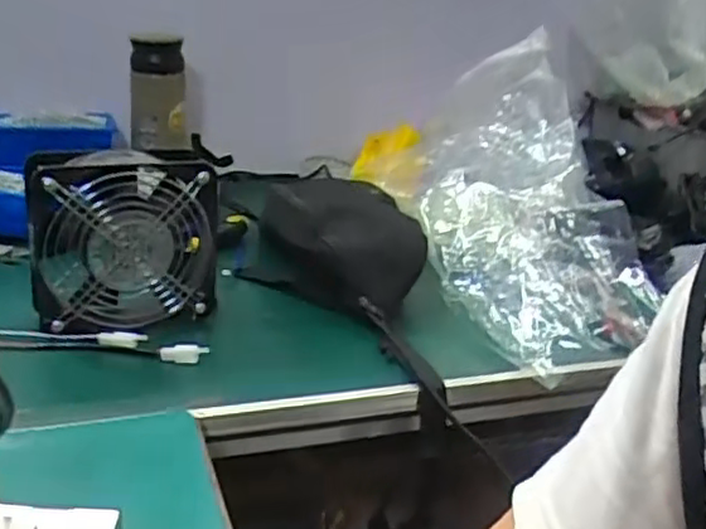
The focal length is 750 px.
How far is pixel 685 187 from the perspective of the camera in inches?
39.93

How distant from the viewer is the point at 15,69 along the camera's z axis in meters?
1.019

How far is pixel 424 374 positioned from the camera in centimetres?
62.6

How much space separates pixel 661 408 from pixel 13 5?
84.0cm

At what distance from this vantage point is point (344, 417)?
590 mm

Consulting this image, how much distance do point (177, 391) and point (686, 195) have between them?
74.2cm

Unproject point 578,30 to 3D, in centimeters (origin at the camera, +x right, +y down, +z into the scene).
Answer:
(31.6, -32.9, 105.1)

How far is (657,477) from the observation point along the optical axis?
0.252m

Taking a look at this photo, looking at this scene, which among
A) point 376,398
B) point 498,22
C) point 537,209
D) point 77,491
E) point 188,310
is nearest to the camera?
point 77,491

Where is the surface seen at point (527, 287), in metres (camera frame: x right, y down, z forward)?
(0.166, 0.022, 0.712)

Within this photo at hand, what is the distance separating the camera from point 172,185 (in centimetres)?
62.2

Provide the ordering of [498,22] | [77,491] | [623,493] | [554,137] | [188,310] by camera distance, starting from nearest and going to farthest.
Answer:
[623,493] < [77,491] < [188,310] < [554,137] < [498,22]

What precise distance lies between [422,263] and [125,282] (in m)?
0.286

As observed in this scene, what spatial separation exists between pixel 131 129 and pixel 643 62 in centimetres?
74.2

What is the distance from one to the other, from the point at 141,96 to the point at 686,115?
735mm

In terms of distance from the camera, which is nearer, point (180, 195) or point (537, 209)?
point (180, 195)

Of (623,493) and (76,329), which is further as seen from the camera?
(76,329)

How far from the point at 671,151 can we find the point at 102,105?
80.5 centimetres

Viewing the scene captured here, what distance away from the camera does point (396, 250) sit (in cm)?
73.8

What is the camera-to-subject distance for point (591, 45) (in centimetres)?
108.4

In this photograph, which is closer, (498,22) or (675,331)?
(675,331)

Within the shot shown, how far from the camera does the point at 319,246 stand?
728 mm

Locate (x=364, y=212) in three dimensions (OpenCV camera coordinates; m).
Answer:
(0.012, -0.054, 0.768)
